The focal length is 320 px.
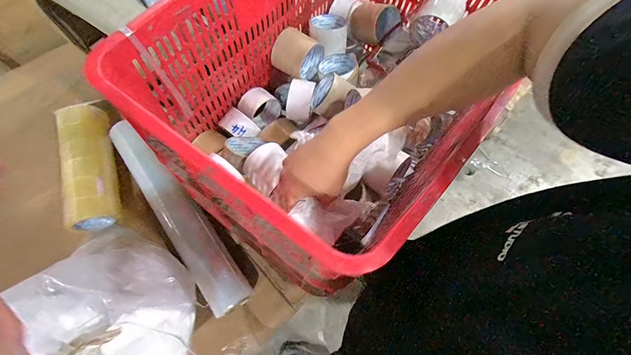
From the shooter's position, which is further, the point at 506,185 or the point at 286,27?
the point at 506,185

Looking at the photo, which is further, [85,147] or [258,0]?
[85,147]

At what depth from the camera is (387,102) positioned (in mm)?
391

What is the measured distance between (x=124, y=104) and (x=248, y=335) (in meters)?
0.53

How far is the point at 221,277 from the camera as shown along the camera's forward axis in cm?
64.9

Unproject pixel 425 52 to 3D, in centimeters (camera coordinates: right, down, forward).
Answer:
(12.6, -14.3, 36.2)

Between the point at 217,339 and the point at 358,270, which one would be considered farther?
the point at 217,339

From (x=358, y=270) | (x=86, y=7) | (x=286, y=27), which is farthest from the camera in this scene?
(x=286, y=27)

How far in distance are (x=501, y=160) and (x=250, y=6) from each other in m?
1.56

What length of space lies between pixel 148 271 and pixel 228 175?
1.042 ft

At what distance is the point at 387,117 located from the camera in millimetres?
395

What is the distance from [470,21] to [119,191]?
31.66 inches

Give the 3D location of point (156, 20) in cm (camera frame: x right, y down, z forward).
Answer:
(-21.2, -20.9, 42.1)

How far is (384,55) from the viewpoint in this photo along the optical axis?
27.22 inches

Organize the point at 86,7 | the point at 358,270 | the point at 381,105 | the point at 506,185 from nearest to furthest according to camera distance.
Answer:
the point at 358,270 < the point at 381,105 < the point at 86,7 < the point at 506,185

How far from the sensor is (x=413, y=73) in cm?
37.3

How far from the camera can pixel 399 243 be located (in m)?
0.32

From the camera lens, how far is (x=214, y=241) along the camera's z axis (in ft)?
2.24

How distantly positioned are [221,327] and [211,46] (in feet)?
1.82

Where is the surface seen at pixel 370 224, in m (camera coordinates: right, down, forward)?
(0.095, 0.081, 0.541)

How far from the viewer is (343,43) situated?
68.3 centimetres

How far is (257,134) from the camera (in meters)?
0.64

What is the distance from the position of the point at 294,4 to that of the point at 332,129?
36.6 centimetres
